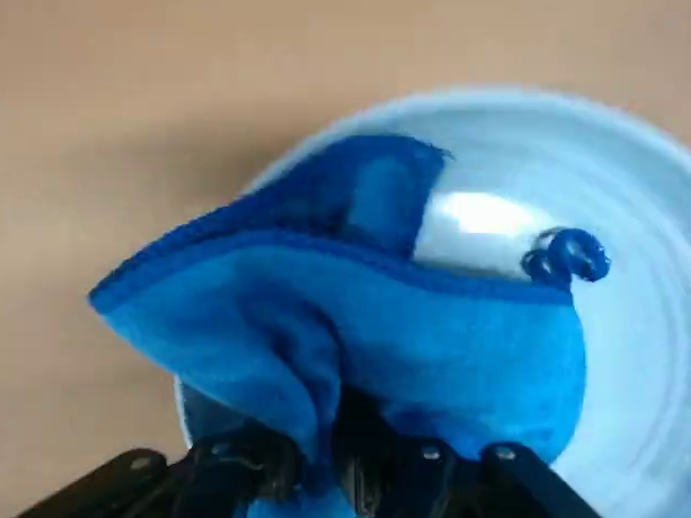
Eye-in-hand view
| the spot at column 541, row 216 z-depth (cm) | 14.5 |
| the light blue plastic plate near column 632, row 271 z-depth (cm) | 14.3 |
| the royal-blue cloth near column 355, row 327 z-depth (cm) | 13.3 |
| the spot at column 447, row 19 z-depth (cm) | 13.9 |
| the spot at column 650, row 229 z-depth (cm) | 13.6 |
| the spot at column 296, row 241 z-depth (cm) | 12.7 |
